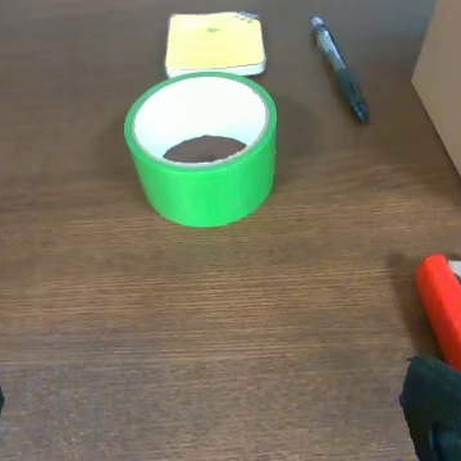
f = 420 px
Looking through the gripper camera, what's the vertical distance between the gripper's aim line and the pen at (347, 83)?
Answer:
Roughly 0.035 m up.
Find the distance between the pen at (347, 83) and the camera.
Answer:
The camera is 0.312 m from the pen at (347, 83).
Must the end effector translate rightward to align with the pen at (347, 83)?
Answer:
Yes
